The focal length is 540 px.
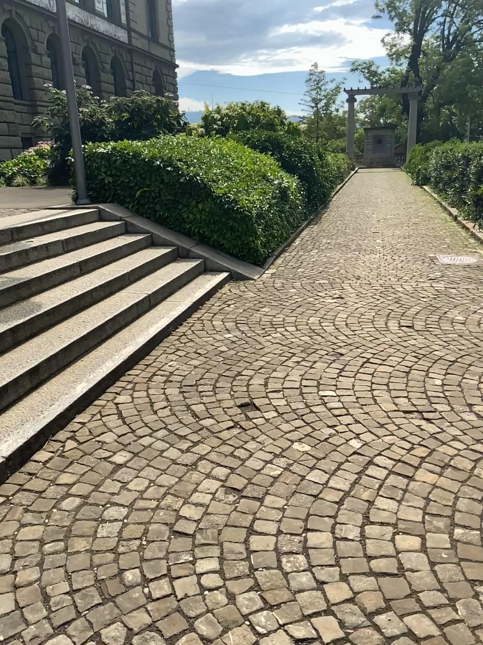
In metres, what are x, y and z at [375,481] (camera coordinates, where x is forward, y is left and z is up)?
(2.44, -0.61, -0.75)

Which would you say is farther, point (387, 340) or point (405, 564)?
point (387, 340)

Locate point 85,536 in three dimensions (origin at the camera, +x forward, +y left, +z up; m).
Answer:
(2.14, 0.62, -0.88)

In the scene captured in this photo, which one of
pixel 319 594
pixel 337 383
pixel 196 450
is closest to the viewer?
pixel 319 594

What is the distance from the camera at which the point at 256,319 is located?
4.90m

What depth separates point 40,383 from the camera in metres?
3.22

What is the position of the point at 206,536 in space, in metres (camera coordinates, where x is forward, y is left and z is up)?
(2.12, 0.14, -0.88)

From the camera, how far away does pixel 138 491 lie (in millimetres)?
2426

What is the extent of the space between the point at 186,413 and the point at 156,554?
116 cm

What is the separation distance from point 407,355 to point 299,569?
2.31 meters

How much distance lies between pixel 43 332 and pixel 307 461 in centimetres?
207

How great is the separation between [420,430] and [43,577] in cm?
193

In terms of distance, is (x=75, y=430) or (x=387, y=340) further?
(x=387, y=340)

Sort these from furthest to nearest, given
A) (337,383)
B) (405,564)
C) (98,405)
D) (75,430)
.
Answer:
(337,383), (98,405), (75,430), (405,564)

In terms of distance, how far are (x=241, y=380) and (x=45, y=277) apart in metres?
2.03

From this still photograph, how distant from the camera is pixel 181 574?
1936 millimetres

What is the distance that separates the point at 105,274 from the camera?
4.99m

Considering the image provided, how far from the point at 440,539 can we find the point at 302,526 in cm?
53

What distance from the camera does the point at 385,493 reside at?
2.34 metres

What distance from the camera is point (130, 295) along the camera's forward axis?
482 cm

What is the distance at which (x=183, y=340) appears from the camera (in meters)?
4.31

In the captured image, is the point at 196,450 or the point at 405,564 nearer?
the point at 405,564

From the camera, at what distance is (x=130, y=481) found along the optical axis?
2.50 m
